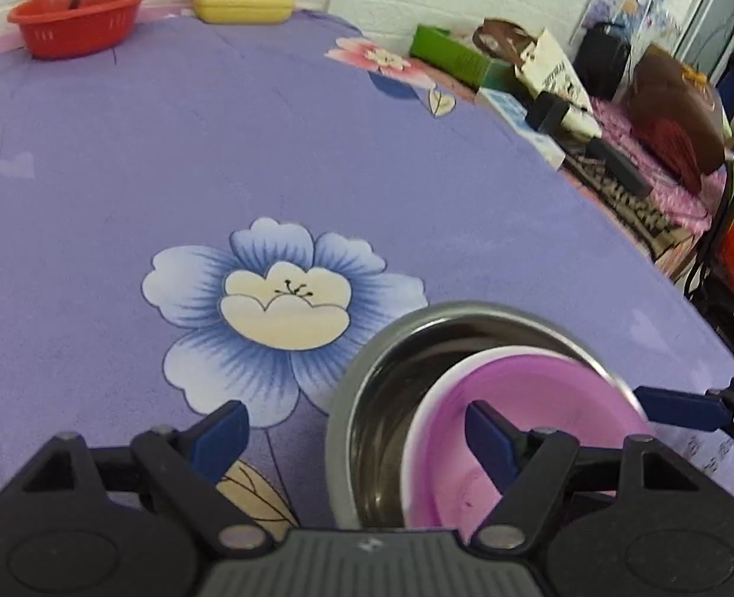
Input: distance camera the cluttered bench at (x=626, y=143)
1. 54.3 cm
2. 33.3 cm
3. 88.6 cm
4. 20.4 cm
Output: 3.
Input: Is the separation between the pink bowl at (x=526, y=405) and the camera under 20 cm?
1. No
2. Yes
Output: 2.
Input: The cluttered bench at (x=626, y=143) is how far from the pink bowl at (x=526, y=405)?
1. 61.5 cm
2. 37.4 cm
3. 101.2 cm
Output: 3.
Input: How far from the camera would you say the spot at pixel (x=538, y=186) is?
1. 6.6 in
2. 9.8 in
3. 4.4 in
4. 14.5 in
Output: 4.
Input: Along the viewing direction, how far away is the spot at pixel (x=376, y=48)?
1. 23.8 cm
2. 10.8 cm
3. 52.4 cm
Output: 3.
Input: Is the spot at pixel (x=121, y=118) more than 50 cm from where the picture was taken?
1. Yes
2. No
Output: 2.
